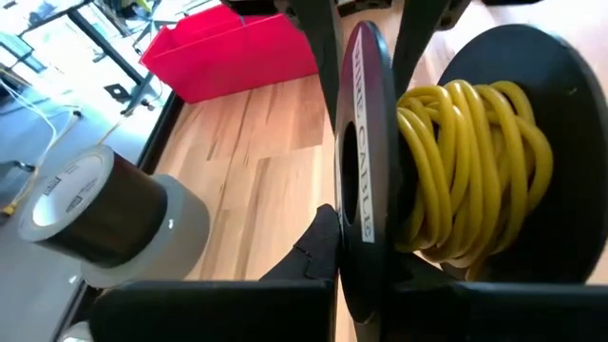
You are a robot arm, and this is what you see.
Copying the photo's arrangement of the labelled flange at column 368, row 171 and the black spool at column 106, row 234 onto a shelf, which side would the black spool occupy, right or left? left
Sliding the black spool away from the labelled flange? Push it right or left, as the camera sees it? left
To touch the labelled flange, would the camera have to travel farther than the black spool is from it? no
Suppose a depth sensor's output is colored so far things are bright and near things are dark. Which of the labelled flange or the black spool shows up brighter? the black spool
